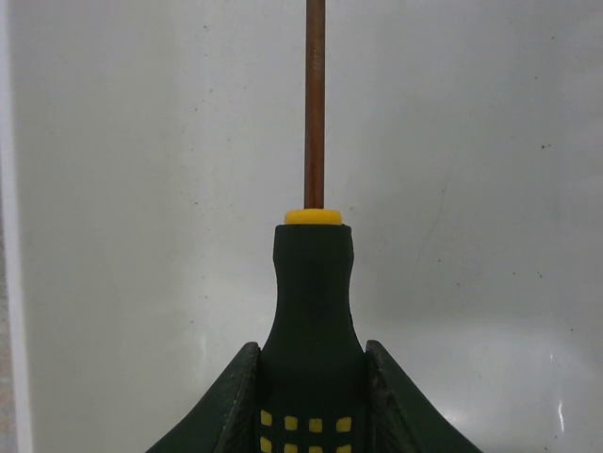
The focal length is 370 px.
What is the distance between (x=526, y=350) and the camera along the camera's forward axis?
0.118 m

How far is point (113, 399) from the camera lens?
171 millimetres

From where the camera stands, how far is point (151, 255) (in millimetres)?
161

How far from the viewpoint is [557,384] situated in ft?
0.378

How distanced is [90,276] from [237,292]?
0.079 meters

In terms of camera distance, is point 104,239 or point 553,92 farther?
point 104,239

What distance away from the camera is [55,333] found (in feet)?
0.590

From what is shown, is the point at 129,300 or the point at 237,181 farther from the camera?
the point at 129,300

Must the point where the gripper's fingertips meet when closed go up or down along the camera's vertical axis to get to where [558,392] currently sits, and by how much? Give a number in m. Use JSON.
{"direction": "down", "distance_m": 0.017}

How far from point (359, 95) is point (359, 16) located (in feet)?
0.091

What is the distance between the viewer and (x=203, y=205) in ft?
0.492

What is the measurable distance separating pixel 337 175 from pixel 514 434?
0.105 m

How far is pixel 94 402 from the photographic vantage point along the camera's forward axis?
0.174 metres

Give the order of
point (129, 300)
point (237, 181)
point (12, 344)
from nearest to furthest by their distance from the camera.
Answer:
point (237, 181)
point (129, 300)
point (12, 344)

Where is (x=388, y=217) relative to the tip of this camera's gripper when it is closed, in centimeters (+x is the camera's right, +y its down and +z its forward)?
(2.7, -3.8, 3.5)

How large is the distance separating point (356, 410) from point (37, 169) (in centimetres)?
19.2

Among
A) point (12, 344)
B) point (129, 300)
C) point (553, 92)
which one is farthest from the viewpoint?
point (12, 344)

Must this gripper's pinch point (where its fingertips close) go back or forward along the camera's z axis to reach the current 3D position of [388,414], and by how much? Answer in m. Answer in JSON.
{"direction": "back", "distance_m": 0.034}

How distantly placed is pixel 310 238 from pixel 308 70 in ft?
0.141

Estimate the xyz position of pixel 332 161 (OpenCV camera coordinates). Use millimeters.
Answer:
(10, -24, 134)

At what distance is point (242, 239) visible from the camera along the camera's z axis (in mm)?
145

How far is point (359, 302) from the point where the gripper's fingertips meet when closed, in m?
0.044

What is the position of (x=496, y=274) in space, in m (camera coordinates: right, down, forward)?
(0.063, 0.015, 0.120)

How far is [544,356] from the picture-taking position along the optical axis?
0.383 ft

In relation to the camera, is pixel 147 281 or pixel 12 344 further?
pixel 12 344

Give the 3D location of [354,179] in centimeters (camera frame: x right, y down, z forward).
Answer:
(1.8, -1.7, 13.2)

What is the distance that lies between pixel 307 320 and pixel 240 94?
0.099 m
